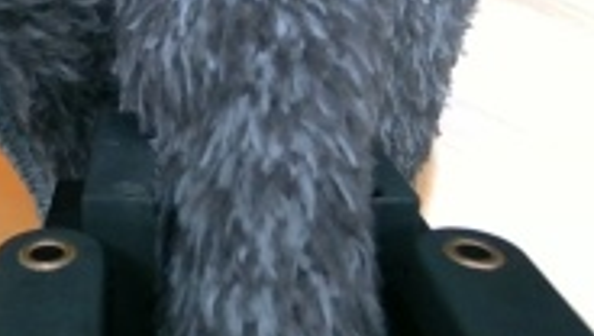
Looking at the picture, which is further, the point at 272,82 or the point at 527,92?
the point at 527,92

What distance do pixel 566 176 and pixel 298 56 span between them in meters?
0.205

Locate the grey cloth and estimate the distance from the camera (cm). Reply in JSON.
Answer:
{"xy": [250, 33], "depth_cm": 7.5}

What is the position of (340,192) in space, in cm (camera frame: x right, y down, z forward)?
(0.4, 0.2, 7.3)

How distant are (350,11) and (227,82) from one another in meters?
0.015

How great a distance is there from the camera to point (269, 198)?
7.1 centimetres

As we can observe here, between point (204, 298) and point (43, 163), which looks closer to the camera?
point (204, 298)

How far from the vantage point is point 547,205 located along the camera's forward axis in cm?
25.3

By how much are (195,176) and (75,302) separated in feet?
0.060

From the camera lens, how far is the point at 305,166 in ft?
0.237

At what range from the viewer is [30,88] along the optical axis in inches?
3.52

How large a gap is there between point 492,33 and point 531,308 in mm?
220

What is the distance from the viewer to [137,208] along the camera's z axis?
0.238 ft

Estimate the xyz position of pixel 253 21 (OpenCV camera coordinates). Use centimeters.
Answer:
(-0.5, -1.6, 7.5)

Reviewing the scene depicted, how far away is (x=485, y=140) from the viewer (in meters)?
0.257

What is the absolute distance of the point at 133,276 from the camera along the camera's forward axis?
7.5 cm

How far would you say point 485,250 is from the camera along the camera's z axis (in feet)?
0.262

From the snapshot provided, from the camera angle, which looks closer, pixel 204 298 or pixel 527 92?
pixel 204 298
